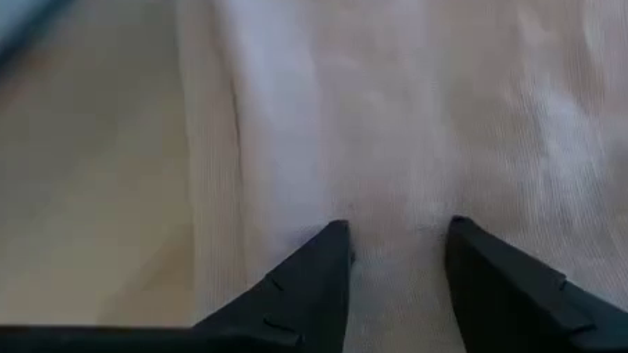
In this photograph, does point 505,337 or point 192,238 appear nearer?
point 505,337

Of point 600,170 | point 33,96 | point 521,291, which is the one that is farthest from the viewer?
point 33,96

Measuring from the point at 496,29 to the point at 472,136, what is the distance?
0.027m

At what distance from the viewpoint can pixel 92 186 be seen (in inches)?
4.54

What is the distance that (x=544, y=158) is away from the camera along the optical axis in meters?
0.093

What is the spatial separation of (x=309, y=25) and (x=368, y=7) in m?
0.015

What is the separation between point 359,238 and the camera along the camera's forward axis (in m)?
0.100

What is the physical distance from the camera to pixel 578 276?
3.49 inches

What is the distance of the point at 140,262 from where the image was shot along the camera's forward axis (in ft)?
0.351

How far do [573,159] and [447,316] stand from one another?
0.043 meters

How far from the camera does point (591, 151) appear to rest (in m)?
0.093

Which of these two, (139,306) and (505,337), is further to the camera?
(139,306)

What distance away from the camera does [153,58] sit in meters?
0.118

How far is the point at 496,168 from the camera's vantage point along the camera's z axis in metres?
0.095

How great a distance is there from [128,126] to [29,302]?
0.158 ft

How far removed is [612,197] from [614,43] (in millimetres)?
34

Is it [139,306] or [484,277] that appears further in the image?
[139,306]

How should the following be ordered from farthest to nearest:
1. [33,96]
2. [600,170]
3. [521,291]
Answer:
[33,96], [600,170], [521,291]

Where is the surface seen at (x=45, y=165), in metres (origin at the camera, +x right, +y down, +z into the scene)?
(-0.069, -0.003, 0.120)

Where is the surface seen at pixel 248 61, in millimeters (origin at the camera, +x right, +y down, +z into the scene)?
(-16, -28, 110)

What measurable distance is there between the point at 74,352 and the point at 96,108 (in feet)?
0.316

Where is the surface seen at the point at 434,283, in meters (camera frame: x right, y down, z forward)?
(0.026, 0.023, 0.097)

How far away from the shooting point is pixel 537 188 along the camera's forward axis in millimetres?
92
